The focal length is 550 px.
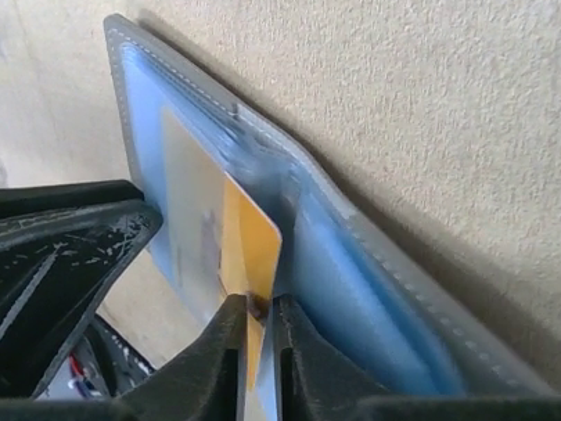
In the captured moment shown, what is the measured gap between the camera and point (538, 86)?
8.4 cm

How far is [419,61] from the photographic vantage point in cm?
9.8

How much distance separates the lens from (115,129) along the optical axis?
0.212 m

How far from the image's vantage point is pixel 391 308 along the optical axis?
0.115 metres

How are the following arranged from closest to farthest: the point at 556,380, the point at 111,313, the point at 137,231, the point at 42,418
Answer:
the point at 42,418, the point at 556,380, the point at 137,231, the point at 111,313

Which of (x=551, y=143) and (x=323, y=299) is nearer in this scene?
(x=551, y=143)

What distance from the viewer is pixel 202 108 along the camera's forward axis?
0.450ft

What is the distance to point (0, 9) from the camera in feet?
0.837

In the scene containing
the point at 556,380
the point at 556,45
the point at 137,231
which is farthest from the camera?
the point at 137,231

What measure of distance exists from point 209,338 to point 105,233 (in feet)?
0.272

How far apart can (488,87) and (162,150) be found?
10.0 cm

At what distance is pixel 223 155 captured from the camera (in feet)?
0.445

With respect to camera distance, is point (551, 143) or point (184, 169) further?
point (184, 169)

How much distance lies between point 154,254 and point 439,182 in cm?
13.1

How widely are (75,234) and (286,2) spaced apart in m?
0.098

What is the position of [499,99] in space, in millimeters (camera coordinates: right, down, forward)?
(35, -18, 90)

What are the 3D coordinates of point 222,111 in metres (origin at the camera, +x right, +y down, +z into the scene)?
(-0.014, -0.024, 0.133)

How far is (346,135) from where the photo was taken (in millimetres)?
119

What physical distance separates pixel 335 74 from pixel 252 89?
0.029 metres

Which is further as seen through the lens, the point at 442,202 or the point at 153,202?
the point at 153,202

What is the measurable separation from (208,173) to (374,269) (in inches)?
2.18

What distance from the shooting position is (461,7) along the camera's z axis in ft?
0.291

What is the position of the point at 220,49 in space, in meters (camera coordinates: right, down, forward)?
(-0.015, -0.041, 0.140)
